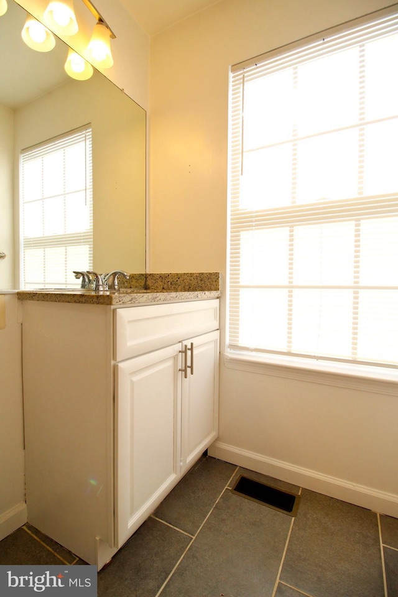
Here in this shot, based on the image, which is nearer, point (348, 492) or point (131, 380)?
point (131, 380)

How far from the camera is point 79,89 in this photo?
1.33 m

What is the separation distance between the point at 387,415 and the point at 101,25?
2.27 meters

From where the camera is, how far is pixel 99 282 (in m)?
1.38

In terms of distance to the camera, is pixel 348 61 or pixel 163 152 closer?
pixel 348 61

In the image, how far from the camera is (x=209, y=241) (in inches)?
62.4

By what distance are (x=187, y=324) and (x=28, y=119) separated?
3.61ft

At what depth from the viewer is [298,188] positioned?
4.46 ft

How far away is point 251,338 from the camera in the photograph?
1.50 m

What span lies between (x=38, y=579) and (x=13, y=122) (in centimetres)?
167

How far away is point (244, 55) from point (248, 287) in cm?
125

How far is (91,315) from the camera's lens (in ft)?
2.93

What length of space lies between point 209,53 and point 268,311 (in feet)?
5.01

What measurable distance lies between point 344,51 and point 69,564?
2400mm

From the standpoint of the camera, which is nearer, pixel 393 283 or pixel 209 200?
pixel 393 283

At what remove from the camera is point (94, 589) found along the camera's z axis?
0.86 meters

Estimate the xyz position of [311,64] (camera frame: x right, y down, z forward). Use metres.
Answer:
(0.55, -1.15, 1.33)

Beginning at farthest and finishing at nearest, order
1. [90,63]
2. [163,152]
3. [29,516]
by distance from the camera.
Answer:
[163,152], [90,63], [29,516]

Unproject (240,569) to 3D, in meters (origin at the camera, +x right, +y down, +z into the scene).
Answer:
(0.15, 0.96, 0.96)

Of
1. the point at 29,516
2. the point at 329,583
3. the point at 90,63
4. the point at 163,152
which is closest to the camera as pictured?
the point at 329,583

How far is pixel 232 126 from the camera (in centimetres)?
153

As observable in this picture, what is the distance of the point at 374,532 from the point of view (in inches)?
43.8

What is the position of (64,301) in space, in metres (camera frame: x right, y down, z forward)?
(-0.47, 0.01, 0.95)
